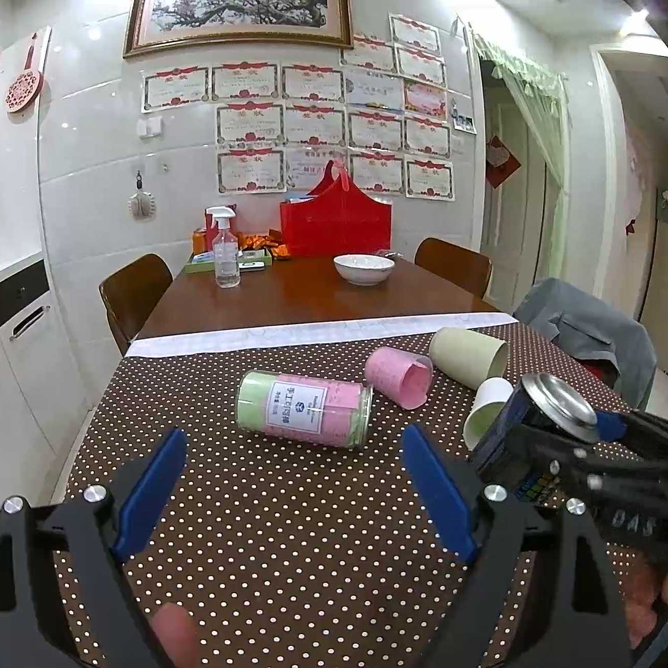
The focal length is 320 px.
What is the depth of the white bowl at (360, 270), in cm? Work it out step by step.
Actual size ≈ 14.7 cm
Opposite edges: (336, 270), (392, 270)
Size in pixels = 392 - 336 = 56 px
Depth = focal length · actual size / size in pixels = 320 · 14.7 / 56 = 84.0 cm
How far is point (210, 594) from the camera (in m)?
0.177
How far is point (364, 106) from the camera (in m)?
1.053
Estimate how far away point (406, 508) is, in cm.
24.5
